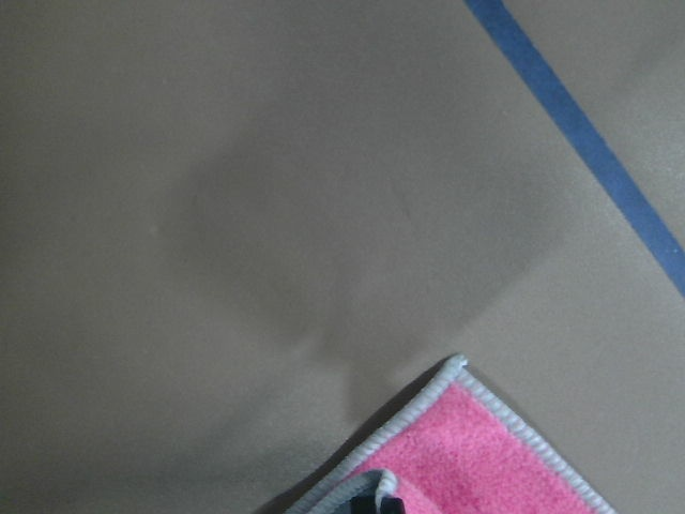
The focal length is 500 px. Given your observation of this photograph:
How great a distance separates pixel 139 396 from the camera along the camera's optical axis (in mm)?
184

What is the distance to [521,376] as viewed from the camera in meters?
0.189

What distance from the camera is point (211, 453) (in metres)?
0.188

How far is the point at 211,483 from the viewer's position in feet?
0.620

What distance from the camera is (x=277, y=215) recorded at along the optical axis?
177mm

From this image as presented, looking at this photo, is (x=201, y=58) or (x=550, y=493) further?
(x=550, y=493)

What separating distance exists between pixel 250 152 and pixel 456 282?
8.7 cm

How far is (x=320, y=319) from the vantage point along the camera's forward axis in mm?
183

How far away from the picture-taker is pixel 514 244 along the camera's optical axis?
0.598 feet

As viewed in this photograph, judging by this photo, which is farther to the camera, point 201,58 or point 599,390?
point 599,390

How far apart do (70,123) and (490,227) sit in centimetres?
15.2

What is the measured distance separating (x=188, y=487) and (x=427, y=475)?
92 millimetres

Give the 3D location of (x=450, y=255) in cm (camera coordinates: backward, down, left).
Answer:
(-18.2, -0.2, -3.9)

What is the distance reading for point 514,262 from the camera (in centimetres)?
18.3

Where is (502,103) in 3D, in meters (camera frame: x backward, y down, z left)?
(-0.176, -0.055, -0.056)

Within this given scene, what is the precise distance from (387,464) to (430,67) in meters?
0.146

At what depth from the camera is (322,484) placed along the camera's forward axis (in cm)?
18.9

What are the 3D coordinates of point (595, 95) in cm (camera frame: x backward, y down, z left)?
(-17.7, -5.8, -9.0)

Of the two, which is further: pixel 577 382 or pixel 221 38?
pixel 577 382

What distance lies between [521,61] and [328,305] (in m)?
0.110

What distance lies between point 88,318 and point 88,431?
0.141ft
